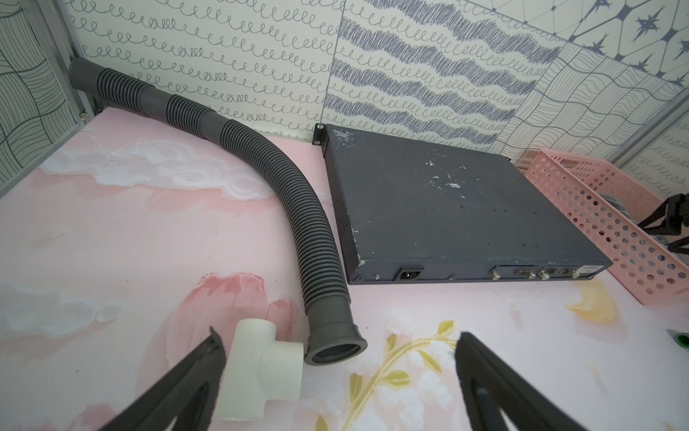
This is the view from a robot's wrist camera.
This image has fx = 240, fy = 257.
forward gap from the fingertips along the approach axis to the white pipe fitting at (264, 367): 0.052 m
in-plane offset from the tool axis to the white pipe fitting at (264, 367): 0.059 m left; 0.096 m down
